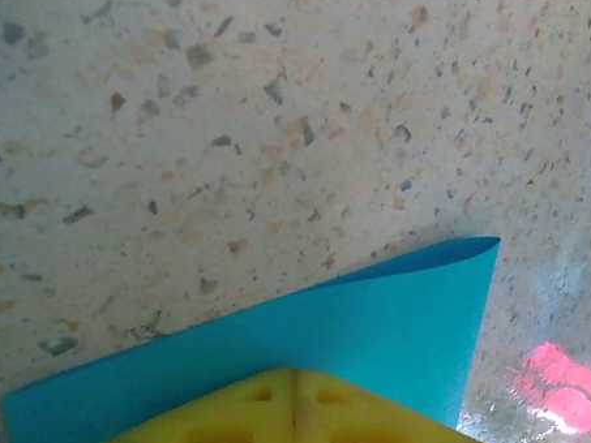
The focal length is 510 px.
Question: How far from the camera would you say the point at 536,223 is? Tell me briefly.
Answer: The point at 536,223 appears at a camera distance of 13.4cm.

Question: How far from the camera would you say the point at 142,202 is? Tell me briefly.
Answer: The point at 142,202 appears at a camera distance of 6.4cm.

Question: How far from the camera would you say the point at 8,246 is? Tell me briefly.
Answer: The point at 8,246 appears at a camera distance of 5.6cm.

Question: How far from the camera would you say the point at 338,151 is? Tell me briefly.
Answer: The point at 338,151 appears at a camera distance of 8.2cm.

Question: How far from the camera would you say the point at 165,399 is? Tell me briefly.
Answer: The point at 165,399 appears at a camera distance of 7.7cm.

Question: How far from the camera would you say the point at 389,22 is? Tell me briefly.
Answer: The point at 389,22 appears at a camera distance of 7.9cm.

